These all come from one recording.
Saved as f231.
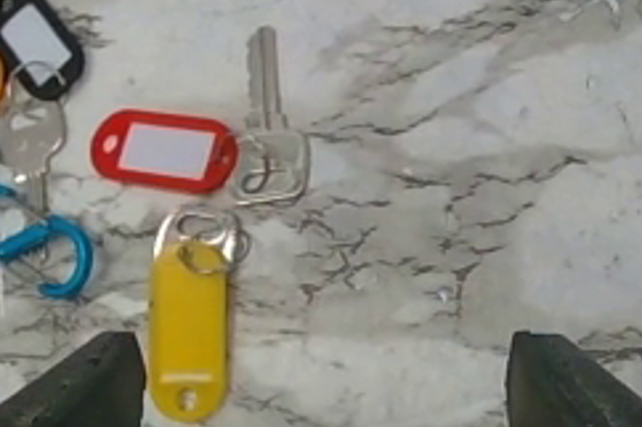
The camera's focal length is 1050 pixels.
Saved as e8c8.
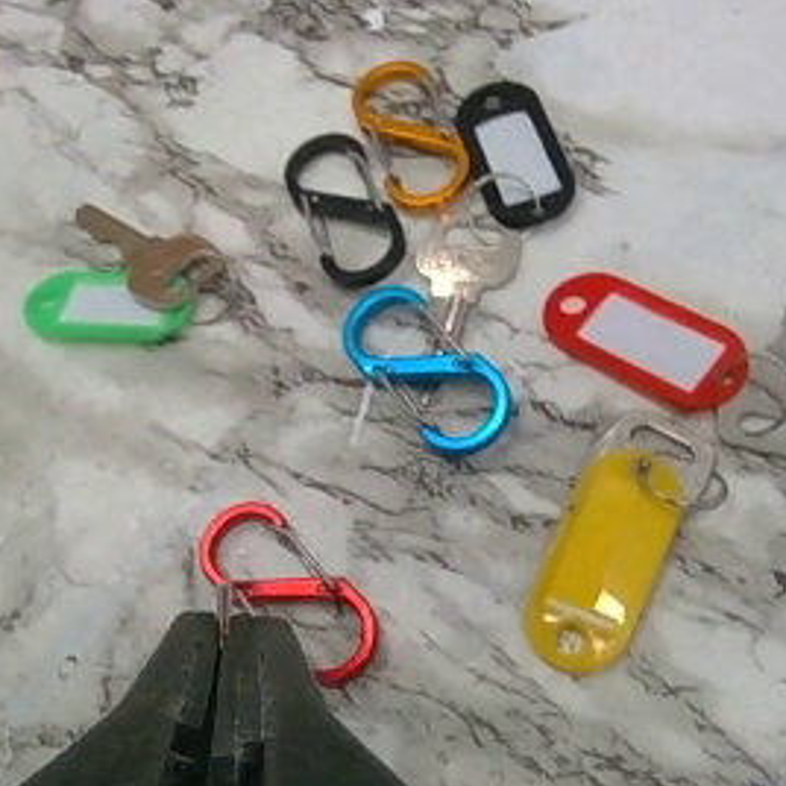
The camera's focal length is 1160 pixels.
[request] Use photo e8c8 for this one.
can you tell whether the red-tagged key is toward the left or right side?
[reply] right
